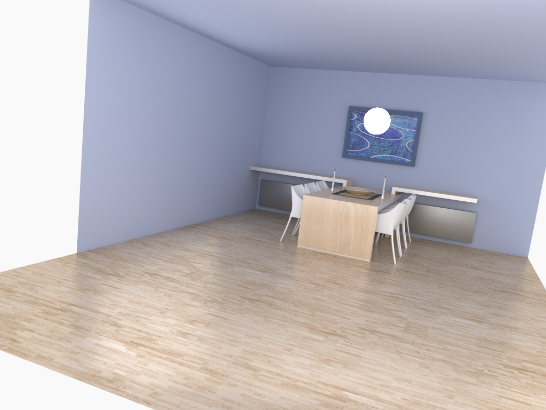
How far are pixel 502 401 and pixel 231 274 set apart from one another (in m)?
2.75

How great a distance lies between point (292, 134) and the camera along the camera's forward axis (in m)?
8.79

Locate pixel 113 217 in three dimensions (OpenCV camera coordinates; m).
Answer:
(-1.84, 0.14, 5.48)

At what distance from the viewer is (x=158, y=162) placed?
20.0ft

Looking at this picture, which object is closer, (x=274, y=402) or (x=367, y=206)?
(x=274, y=402)

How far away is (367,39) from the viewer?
557 centimetres

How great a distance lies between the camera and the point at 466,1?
3.80 meters

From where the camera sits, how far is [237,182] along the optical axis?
27.2ft

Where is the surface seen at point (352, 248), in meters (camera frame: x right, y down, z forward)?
(1.04, 0.57, 6.16)

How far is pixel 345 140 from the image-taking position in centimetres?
835

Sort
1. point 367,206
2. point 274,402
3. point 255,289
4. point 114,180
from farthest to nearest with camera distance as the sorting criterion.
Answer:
point 367,206, point 114,180, point 255,289, point 274,402

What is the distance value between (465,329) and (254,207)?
5560mm

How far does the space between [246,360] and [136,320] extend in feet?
3.16

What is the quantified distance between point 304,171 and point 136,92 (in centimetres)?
399

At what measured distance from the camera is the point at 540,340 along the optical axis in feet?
13.3

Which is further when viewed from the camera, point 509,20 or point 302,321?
point 509,20

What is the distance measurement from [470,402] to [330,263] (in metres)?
2.96

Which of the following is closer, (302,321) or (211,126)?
(302,321)

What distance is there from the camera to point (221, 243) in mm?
6146

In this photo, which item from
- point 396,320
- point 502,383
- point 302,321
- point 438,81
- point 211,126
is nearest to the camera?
point 502,383

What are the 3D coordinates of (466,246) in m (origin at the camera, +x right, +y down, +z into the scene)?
(3.20, 0.68, 7.82)

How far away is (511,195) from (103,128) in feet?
20.1

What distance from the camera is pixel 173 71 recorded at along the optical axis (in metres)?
6.09
